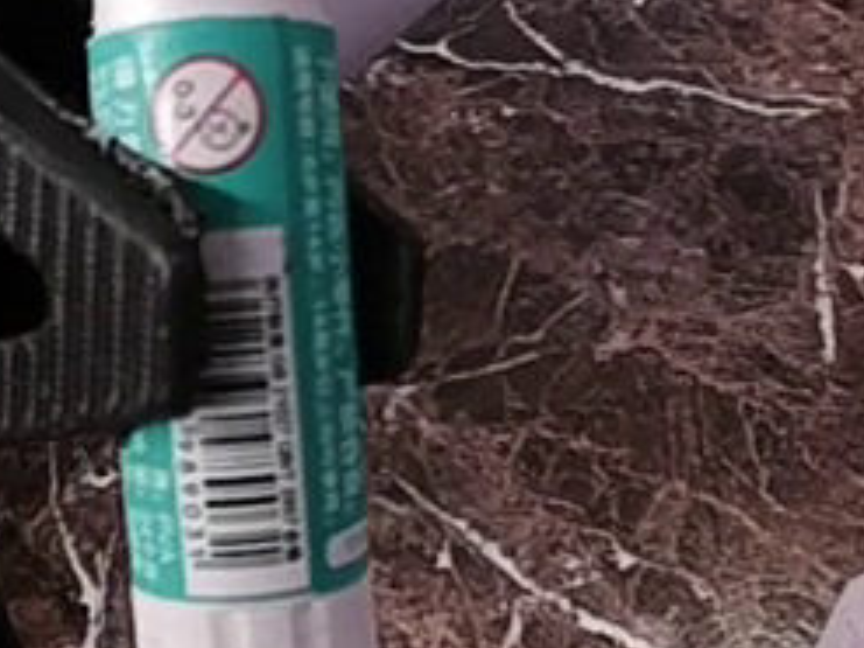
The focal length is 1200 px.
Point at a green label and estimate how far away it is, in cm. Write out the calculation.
Pixel: (250, 495)
Opposite edges: (210, 23), (254, 600)
Size in the image = sqrt((254 - 210)^2 + (600 - 23)^2) = 579 px
Actual size: about 5.1 cm
Depth = focal length * actual size / size in the image = 1200 * 5.1 / 579 = 10.6 cm
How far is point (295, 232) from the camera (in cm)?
10.4
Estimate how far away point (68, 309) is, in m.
0.10
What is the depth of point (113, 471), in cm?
56.4
